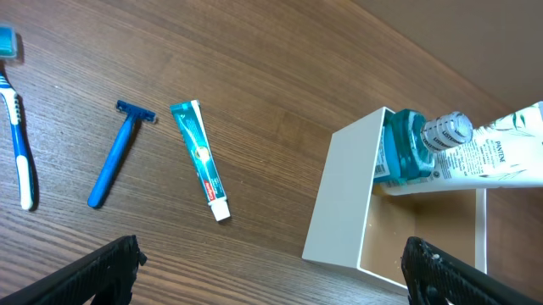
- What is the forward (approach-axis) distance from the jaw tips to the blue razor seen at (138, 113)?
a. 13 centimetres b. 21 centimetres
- b.
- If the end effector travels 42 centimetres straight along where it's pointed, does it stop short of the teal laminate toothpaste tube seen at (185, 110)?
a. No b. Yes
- a.
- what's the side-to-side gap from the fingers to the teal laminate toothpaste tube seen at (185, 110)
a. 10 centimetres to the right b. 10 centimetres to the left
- b.
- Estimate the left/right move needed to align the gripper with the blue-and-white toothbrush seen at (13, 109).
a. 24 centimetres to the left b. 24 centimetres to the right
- a.
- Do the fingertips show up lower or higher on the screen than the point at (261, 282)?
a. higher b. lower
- a.
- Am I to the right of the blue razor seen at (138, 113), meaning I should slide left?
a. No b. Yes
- b.
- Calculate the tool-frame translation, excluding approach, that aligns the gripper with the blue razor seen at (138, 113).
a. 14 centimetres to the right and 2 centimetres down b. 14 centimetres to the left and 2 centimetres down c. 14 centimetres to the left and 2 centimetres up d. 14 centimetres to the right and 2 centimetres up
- b.
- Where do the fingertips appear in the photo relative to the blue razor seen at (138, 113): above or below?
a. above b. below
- b.
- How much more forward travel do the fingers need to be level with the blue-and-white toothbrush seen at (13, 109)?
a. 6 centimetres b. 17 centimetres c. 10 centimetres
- b.
